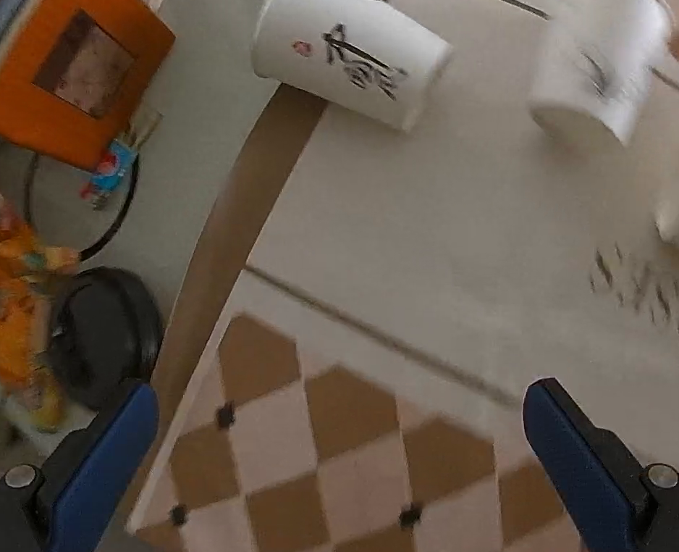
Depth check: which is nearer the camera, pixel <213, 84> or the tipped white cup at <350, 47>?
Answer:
the tipped white cup at <350, 47>
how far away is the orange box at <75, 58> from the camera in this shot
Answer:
20.2 centimeters
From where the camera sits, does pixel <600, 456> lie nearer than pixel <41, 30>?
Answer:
yep
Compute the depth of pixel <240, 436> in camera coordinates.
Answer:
24.3 centimeters
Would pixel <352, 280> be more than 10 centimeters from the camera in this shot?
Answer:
yep
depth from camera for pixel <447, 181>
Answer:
23.3 centimeters
